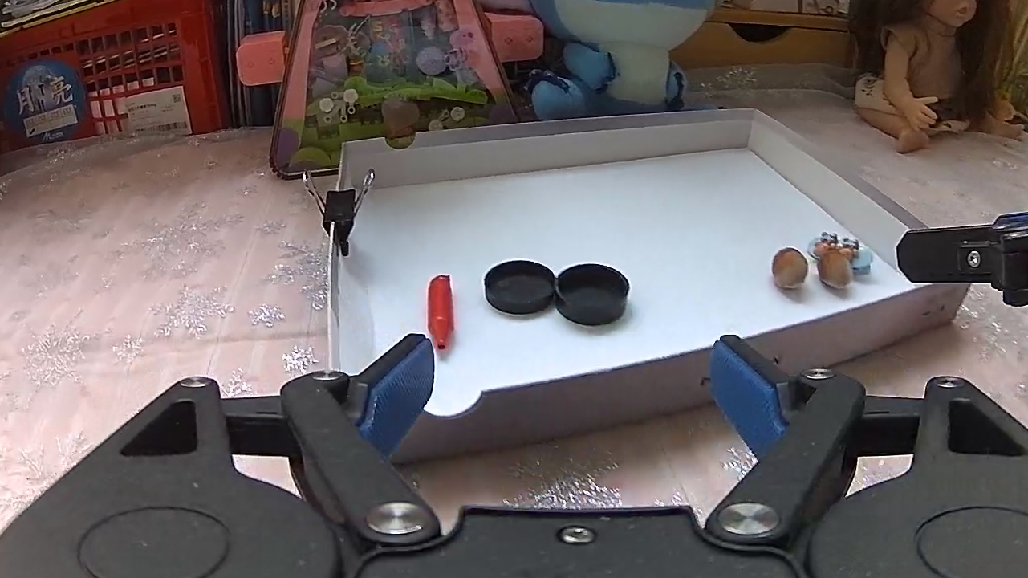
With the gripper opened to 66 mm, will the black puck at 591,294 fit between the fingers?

yes

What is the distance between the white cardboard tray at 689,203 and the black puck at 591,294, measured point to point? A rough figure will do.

approx. 122 mm

